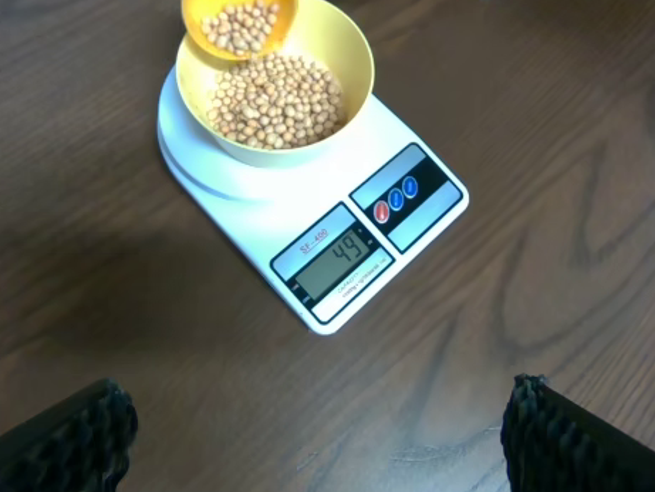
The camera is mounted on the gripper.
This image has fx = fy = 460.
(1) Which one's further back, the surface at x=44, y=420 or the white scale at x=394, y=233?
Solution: The white scale at x=394, y=233 sits farther back.
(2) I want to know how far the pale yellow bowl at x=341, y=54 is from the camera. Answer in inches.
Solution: It's 12.3 inches away.
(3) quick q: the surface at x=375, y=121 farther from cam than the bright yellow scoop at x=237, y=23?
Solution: yes
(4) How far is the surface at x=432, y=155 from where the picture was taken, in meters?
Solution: Maybe 0.343 meters.
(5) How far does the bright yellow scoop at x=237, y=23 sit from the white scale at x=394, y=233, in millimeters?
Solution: ~173 millimeters
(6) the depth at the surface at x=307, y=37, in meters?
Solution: 0.321 meters.
